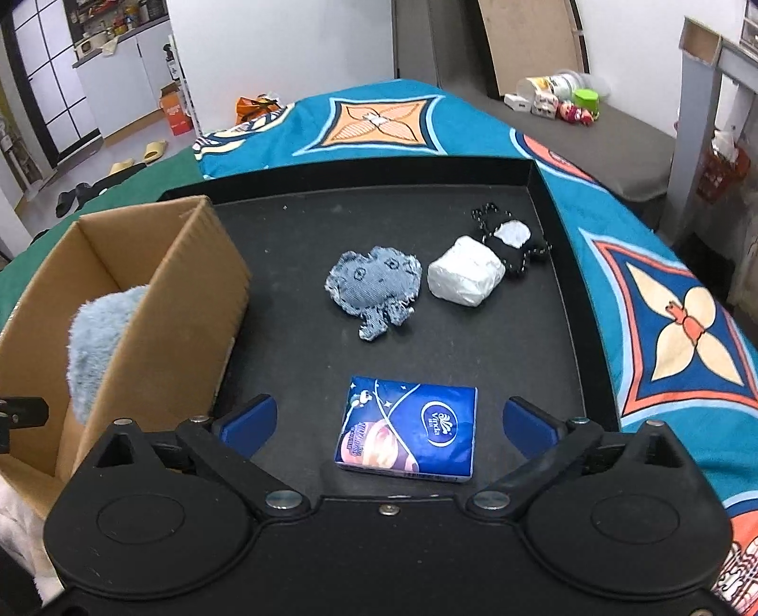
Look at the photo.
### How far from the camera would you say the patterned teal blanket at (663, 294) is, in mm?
230 millimeters

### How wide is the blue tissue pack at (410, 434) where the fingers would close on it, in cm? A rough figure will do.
7 centimeters

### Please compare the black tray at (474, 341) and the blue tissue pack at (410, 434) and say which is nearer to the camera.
the blue tissue pack

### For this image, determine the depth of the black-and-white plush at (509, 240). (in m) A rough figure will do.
0.25 meters

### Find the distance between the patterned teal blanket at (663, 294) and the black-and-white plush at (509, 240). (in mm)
147 millimeters

